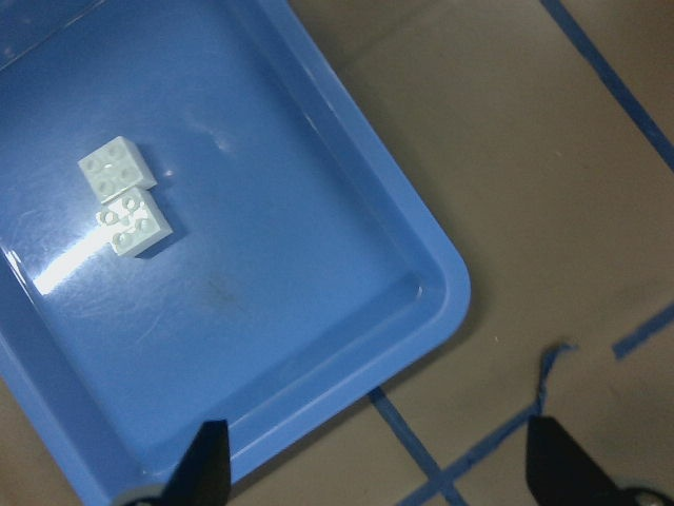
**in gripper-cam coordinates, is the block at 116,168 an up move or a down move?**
Up.

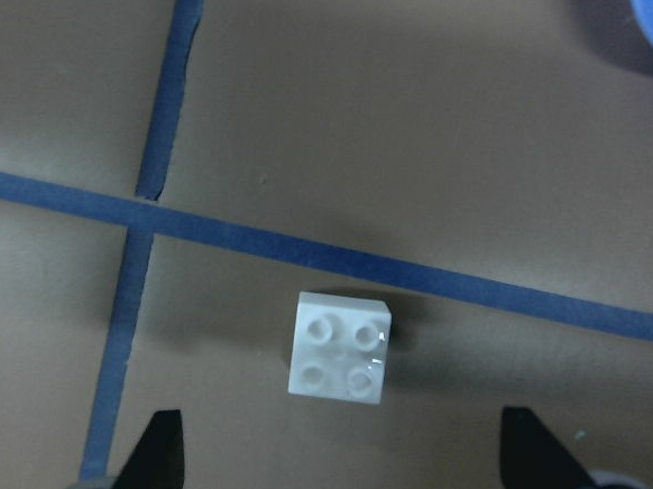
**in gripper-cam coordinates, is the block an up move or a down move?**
Up.

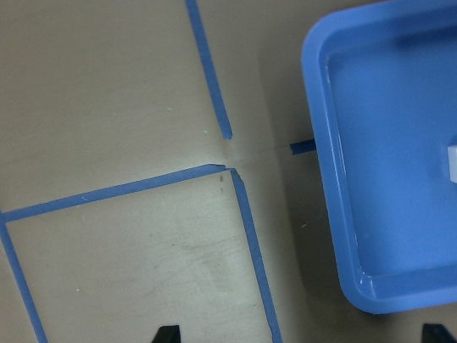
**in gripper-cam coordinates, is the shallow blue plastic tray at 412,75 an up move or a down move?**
Up.

